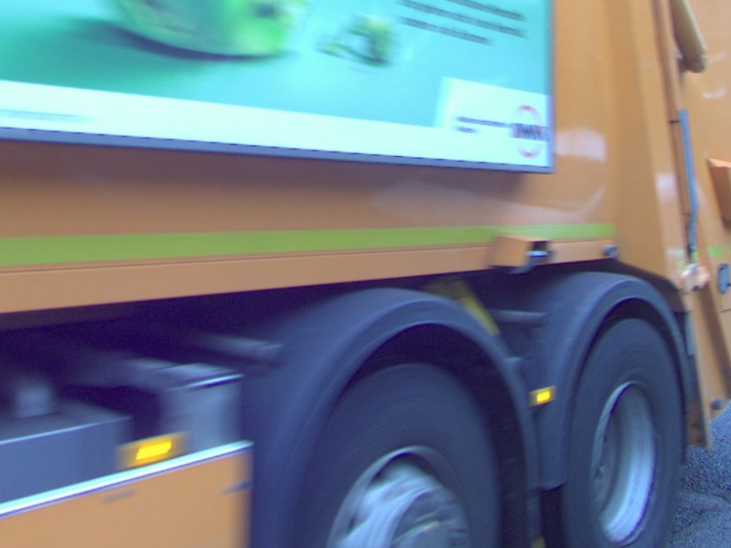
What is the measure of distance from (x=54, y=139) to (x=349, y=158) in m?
0.97

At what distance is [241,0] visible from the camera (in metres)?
1.68

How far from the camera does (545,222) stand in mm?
2821

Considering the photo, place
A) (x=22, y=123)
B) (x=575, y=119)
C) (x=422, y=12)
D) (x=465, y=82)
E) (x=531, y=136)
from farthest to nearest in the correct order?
(x=575, y=119) > (x=531, y=136) > (x=465, y=82) > (x=422, y=12) > (x=22, y=123)

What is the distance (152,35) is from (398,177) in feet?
3.32

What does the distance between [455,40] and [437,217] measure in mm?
509

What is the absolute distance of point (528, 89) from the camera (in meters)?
2.68

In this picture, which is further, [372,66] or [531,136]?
[531,136]

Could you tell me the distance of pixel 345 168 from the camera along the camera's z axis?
1893mm

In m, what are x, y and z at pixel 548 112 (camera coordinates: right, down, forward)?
(0.59, -0.51, 2.76)

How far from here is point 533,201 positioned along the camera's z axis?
9.50 ft

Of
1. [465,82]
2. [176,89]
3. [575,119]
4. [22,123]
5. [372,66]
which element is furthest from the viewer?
[575,119]

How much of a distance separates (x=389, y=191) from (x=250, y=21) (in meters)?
0.65

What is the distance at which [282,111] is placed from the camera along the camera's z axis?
1639 millimetres

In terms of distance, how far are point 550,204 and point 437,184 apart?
2.09 feet

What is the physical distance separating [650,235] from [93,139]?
107 inches

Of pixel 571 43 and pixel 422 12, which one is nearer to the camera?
pixel 422 12

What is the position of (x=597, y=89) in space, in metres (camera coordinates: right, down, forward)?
(0.86, -0.67, 3.17)

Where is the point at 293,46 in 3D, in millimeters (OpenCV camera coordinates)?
(-163, -508, 1841)

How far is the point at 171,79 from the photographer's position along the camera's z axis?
4.70ft

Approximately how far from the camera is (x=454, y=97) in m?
2.22

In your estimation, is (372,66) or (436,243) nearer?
(372,66)

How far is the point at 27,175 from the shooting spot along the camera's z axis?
1.42 metres
